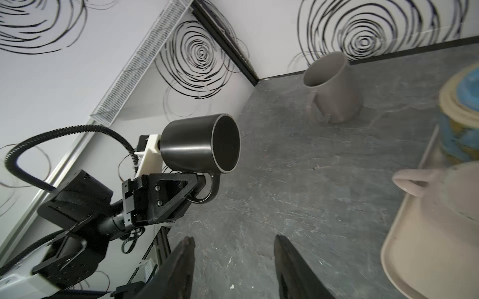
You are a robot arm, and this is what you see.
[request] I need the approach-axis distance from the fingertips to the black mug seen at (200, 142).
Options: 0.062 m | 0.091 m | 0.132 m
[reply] 0.132 m
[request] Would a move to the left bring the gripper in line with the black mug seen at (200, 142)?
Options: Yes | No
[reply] Yes
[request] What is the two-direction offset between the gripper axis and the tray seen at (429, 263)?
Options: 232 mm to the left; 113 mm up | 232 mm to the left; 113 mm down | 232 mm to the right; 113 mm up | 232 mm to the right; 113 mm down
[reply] 232 mm to the right; 113 mm down
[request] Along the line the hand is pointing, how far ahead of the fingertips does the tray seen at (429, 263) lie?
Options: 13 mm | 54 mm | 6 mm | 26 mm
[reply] 54 mm
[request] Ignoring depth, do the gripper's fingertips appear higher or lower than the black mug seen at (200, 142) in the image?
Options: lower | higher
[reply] lower
